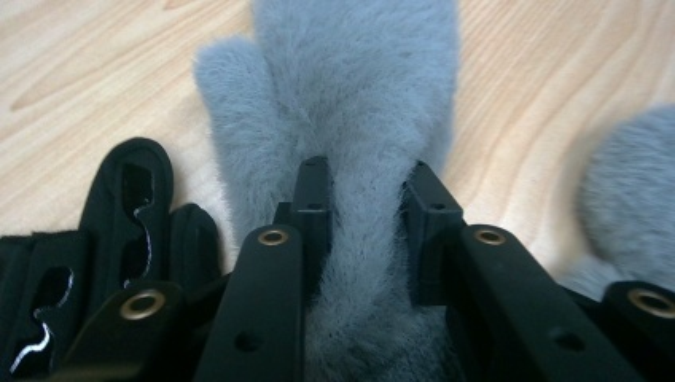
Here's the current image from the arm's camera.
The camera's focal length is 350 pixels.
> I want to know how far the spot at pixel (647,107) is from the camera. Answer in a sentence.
From the viewpoint of this photo, the spot at pixel (647,107) is 16.5cm away.
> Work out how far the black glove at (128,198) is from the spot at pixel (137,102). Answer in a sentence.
The distance of the black glove at (128,198) from the spot at pixel (137,102) is about 5.0cm.
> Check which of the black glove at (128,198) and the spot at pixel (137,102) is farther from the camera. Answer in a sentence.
Comparing the black glove at (128,198) with the spot at pixel (137,102), the object at greater depth is the spot at pixel (137,102).
